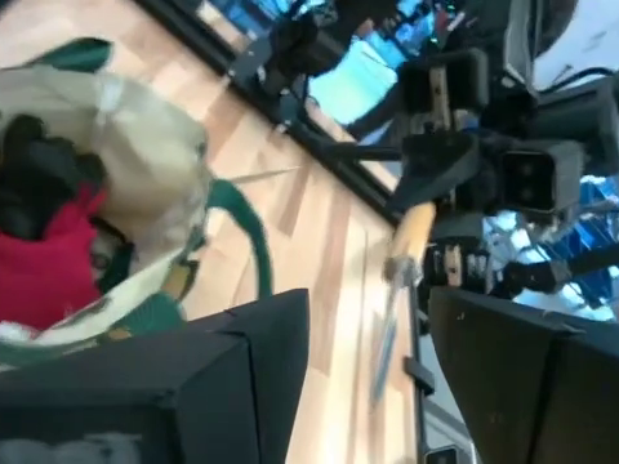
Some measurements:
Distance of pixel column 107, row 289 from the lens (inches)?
Roughly 12.8 in.
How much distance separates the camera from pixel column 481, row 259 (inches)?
Roughly 12.6 in.
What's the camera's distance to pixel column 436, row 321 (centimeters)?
Roughly 9.7 cm.
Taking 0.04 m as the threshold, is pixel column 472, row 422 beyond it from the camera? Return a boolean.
True
